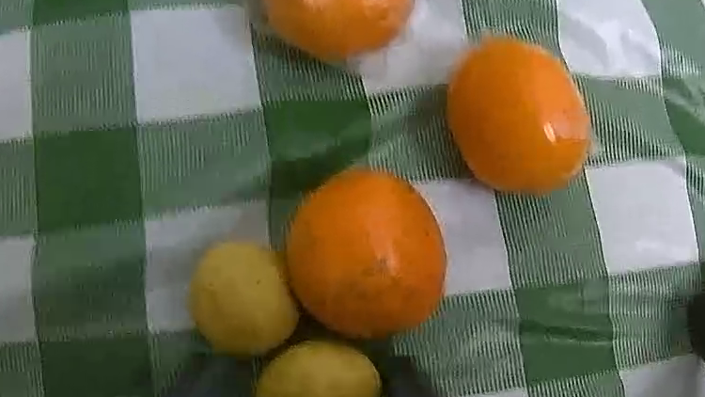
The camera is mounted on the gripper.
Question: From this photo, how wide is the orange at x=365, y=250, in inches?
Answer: About 1.4 inches.

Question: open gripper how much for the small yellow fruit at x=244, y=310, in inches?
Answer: 0.9 inches or so.

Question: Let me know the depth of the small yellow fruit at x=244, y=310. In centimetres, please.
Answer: 15.3 centimetres.

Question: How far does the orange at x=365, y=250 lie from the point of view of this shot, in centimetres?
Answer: It's about 14.5 centimetres away.

